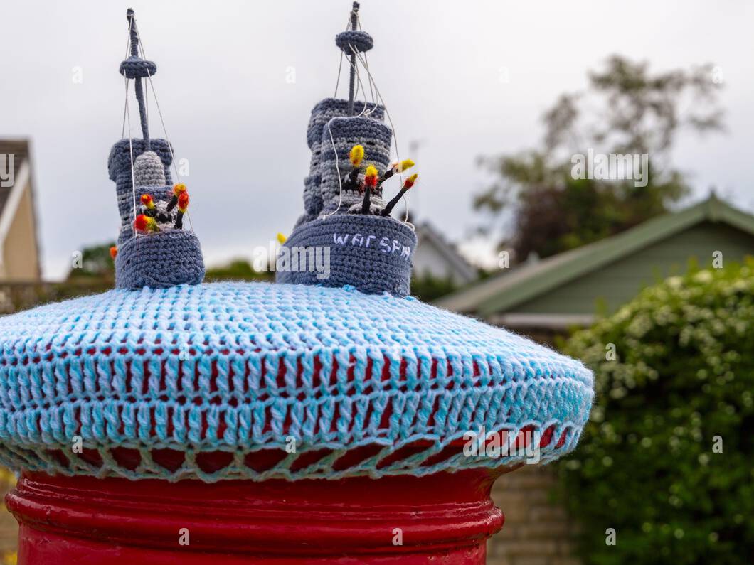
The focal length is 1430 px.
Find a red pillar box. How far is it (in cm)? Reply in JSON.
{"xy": [257, 524], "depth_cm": 121.1}
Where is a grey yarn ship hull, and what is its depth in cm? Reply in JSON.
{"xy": [356, 252], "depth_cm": 135.1}
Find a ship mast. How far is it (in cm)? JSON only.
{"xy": [140, 79], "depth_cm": 143.2}
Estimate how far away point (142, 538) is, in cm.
122.6
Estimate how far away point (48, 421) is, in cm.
117.8
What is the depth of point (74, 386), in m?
1.16
